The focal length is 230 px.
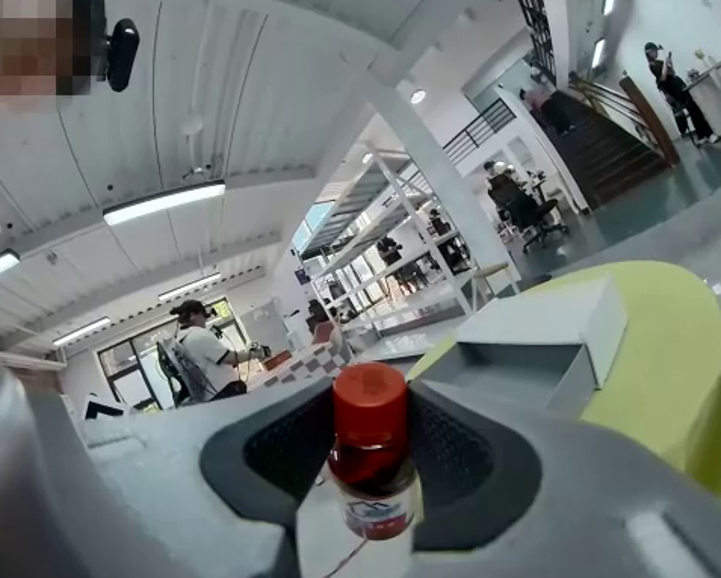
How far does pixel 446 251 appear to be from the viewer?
357.9cm

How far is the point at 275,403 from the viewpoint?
83 mm

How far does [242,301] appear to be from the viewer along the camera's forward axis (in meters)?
4.70

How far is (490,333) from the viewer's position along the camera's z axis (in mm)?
335

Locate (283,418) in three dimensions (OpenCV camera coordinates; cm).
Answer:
(-2.8, 4.7, 7.7)

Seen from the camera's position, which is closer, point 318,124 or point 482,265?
point 482,265

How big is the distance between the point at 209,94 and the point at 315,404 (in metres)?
2.29

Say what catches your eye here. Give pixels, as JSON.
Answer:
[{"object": "small bottle", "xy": [371, 450]}]

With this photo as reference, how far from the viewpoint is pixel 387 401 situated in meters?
0.10

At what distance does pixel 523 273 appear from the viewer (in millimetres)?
2024

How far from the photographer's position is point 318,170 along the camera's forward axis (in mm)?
2943

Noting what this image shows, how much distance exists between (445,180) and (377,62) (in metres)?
1.43

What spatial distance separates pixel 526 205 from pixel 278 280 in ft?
15.96

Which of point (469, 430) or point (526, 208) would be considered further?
point (526, 208)

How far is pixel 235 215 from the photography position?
312.4 centimetres

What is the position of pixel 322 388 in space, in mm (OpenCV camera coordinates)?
(-17, 45, 100)

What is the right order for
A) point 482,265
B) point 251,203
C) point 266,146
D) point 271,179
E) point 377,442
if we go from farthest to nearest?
point 251,203 > point 271,179 > point 266,146 > point 482,265 > point 377,442

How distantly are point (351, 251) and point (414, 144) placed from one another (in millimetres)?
1314
